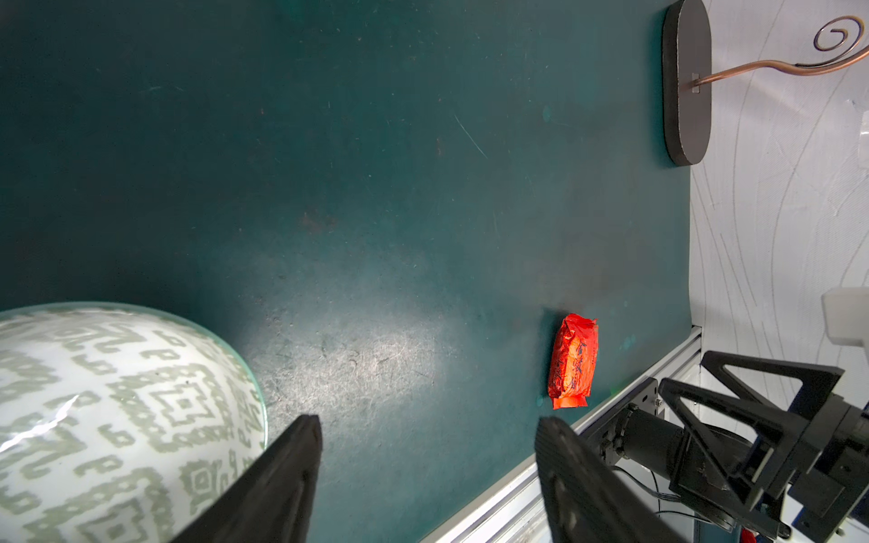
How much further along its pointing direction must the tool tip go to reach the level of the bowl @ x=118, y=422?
0.03 metres

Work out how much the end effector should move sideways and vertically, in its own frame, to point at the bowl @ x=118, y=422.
0.15 metres to the left / 0.04 metres down

